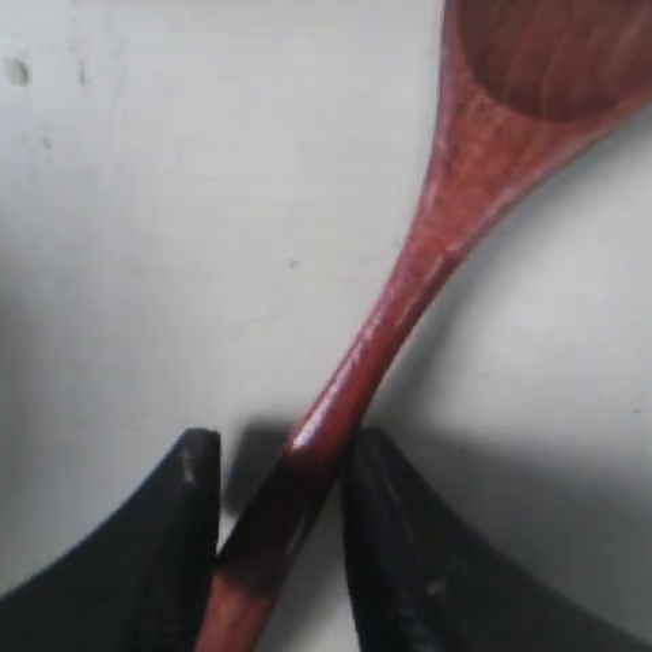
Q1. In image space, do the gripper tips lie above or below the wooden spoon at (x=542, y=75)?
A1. below

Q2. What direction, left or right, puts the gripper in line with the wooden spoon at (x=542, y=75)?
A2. right

